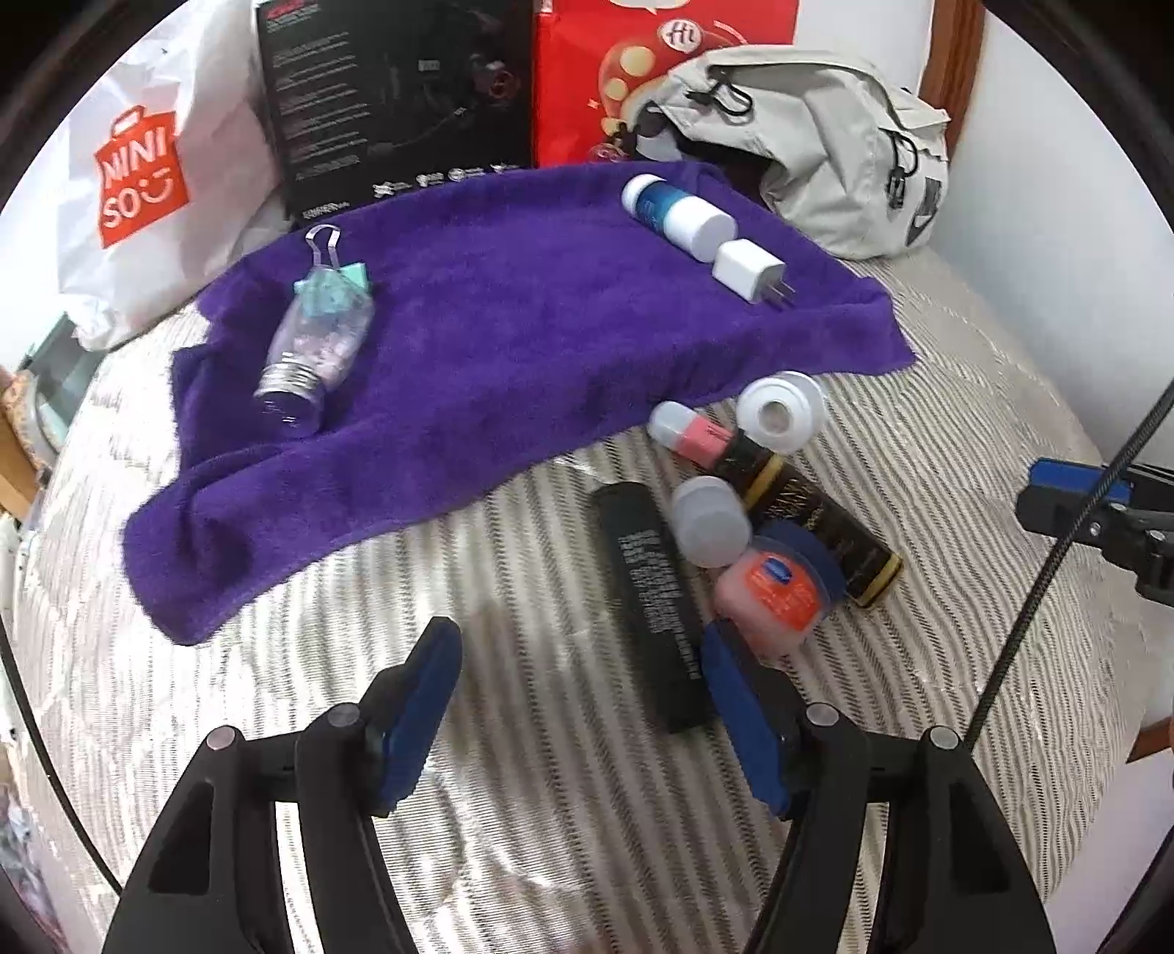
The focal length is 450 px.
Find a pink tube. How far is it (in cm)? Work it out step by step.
Pixel: (694, 434)
Opposite edges: (675, 455), (699, 413)
Apparent span = sqrt((699 - 675)**2 + (455 - 413)**2) = 48 px
Physical span ~ 1.8 cm
Distance = focal length * physical span / apparent span = 450 * 1.8 / 48 = 16.9 cm
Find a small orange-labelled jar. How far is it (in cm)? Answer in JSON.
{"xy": [778, 588], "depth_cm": 11.9}
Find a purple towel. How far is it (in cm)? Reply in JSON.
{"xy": [514, 331], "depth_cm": 19.2}
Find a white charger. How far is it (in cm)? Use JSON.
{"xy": [749, 270], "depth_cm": 20.0}
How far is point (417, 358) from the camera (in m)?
0.182
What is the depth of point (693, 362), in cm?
15.2
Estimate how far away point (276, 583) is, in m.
0.132
